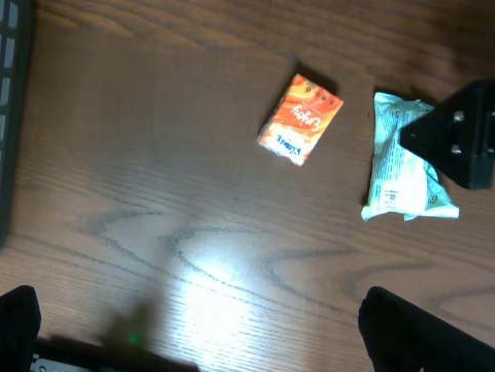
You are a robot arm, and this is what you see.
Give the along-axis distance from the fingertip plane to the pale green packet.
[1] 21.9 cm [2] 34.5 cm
[1]
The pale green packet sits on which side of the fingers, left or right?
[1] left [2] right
[2]
